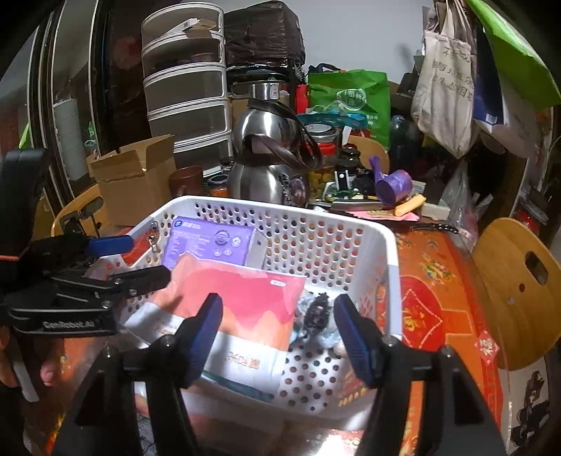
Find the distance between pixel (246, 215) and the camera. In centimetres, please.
28.1 centimetres
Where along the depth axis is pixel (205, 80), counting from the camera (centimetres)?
39.1 centimetres
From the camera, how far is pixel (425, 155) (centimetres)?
74.0 centimetres
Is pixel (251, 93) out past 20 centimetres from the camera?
yes
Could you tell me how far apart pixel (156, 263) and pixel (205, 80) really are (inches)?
17.2 inches
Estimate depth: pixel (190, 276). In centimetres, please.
20.5 centimetres
